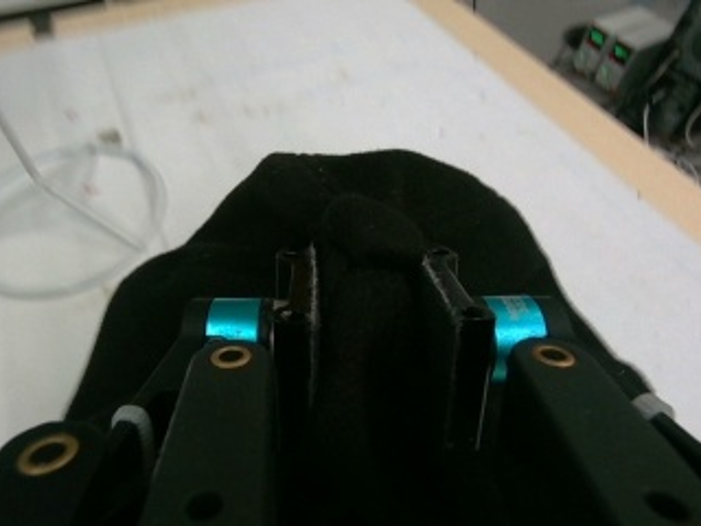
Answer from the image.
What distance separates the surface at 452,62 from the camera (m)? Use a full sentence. The estimated depth of the surface at 452,62 from the camera is 0.451m.
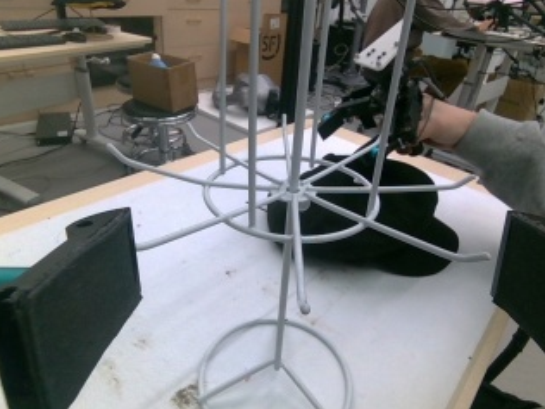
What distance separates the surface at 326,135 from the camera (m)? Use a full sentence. The estimated depth of the surface at 326,135 from the camera is 0.525m.
